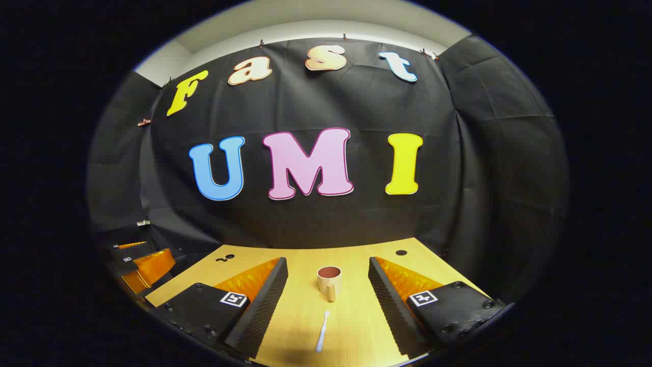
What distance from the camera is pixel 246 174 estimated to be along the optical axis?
0.63 meters

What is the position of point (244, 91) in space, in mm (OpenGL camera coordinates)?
(-364, 493, -547)

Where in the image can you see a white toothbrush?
(322, 331)

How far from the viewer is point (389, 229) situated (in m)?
0.73

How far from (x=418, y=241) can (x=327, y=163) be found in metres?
0.61

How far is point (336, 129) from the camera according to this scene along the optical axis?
0.62m

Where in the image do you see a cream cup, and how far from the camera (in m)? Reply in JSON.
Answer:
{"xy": [329, 282], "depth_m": 0.396}

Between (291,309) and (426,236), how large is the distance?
76.6 centimetres

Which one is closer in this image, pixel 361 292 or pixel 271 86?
pixel 361 292

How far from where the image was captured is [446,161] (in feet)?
2.17

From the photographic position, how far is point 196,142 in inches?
22.32

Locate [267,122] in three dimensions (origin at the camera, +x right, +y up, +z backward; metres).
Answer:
(-0.238, 0.306, -0.589)

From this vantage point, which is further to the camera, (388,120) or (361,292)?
(388,120)

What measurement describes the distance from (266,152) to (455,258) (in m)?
1.15

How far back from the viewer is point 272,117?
0.59 m

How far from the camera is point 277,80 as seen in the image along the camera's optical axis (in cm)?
55.1

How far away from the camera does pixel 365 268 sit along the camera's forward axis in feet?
1.81

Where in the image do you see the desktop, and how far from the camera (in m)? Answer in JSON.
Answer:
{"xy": [351, 311], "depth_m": 0.335}

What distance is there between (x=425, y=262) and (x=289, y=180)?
26.25 inches

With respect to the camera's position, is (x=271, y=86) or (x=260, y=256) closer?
(x=271, y=86)
